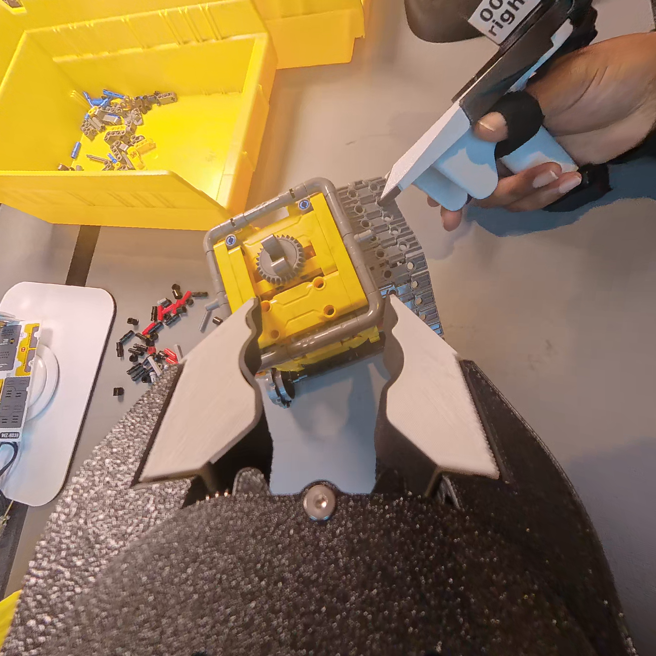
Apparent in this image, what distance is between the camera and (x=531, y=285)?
233mm

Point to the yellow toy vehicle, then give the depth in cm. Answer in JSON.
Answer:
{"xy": [294, 280], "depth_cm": 15.3}

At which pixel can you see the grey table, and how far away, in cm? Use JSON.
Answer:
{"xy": [532, 355], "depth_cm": 22.2}

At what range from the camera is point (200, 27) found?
28.1cm

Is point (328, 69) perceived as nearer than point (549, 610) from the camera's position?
No

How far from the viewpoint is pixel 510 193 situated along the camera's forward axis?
207 millimetres

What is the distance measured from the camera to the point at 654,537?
7.31 inches

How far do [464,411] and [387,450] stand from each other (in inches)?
0.93

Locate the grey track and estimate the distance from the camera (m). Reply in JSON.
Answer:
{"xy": [390, 248], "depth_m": 0.174}

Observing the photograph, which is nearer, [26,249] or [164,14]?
[164,14]

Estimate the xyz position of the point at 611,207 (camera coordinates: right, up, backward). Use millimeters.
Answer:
(240, 102, -233)

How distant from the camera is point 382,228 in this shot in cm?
17.6

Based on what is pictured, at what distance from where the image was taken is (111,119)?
14.08 inches

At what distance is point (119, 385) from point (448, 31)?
0.506 meters

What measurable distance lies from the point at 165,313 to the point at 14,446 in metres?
0.208

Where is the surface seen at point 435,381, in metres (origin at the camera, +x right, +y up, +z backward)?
(0.033, -0.016, -0.085)

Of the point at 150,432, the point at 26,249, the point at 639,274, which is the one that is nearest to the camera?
the point at 150,432

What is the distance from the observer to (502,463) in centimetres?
6.3

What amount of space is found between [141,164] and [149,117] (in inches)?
3.04

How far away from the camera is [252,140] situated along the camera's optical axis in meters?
0.271
